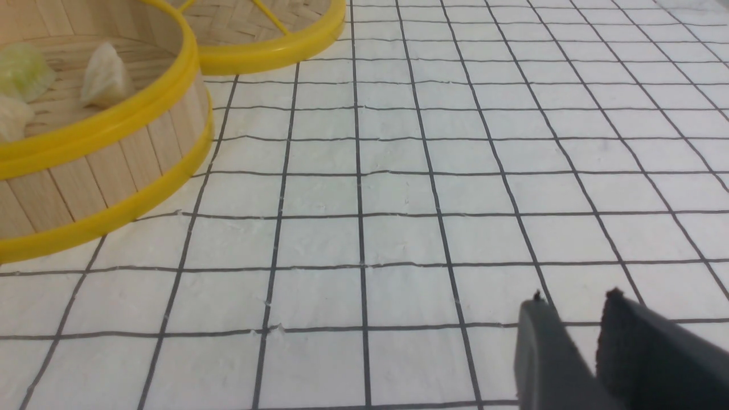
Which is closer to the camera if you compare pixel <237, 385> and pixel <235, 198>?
The nearer one is pixel <237, 385>.

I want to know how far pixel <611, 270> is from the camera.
About 11.1 inches from the camera.

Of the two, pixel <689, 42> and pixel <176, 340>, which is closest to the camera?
Pixel <176, 340>, by the look of it.

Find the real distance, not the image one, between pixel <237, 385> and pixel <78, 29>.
approx 13.0 inches

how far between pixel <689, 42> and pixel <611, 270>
13.1 inches or so.

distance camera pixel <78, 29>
It's roughly 16.0 inches from the lens.

